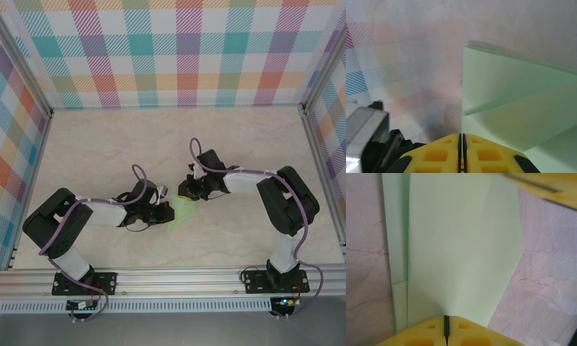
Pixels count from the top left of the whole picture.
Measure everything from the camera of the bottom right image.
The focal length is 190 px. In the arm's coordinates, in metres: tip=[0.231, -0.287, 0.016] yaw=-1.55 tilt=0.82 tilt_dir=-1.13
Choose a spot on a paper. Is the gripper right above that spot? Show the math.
Paper: at (458, 233)
Spot straight below the gripper: (441, 324)
Error right in the picture ~ 0.009 m
Error up in the picture ~ 0.045 m
Picture right, in the arm's axes = (cos(yaw), sin(yaw)) = (cos(-1.55), sin(-1.55)) = (0.021, -1.000)
Picture up, in the arm's axes = (-sin(yaw), cos(yaw)) = (1.000, 0.021)
Move = error right * picture right + error up * picture up = 0.009 * (0.021, -1.000) + 0.045 * (1.000, 0.021) = (0.045, -0.008) m
Goal = tip + move = (0.231, -0.287) + (0.045, -0.008) = (0.276, -0.295) m
Distance to move = sqrt(0.045**2 + (-0.008)**2) = 0.046 m
Lined up (within 0.02 m)? 0.046 >= 0.02, so no
